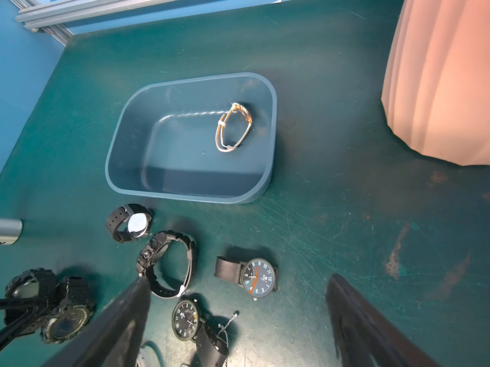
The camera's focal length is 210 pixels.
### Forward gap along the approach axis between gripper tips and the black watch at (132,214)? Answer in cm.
Approximately 17.1 centimeters

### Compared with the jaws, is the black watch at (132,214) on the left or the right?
Left

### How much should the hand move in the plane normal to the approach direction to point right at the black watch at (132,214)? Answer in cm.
14.2 centimeters to the left, 8.6 centimeters down

